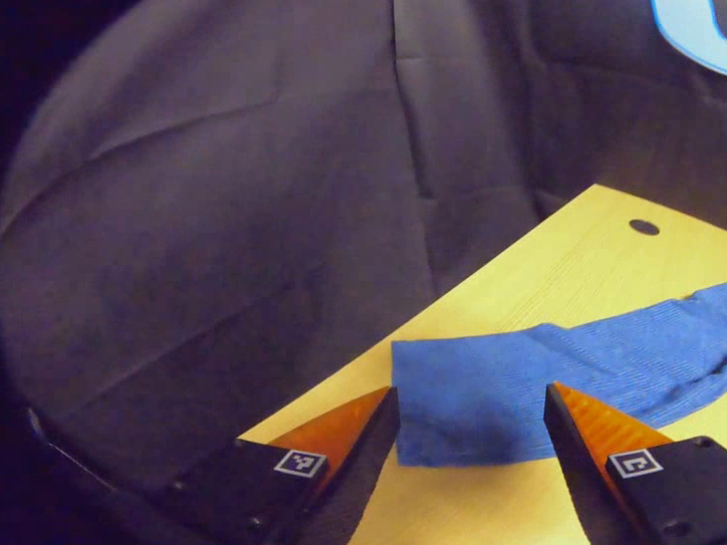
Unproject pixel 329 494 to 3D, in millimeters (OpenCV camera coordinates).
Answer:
(-16, 67, 69)

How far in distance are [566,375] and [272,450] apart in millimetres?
206

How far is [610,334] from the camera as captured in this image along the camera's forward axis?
200 millimetres

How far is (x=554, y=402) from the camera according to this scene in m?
0.11

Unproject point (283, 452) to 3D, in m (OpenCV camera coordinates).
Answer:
(-0.031, 0.062, 0.086)

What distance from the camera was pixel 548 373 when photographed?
19.5cm

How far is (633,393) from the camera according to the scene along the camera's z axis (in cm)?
15.2

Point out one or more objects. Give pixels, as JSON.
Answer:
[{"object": "yellow table", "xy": [591, 254]}]

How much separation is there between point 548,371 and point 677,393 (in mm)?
108

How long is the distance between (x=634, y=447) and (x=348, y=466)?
0.09 m

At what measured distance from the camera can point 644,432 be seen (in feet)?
0.21

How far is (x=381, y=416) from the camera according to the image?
122 mm

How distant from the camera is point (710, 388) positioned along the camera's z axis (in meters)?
0.12

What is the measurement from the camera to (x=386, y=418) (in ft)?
0.42
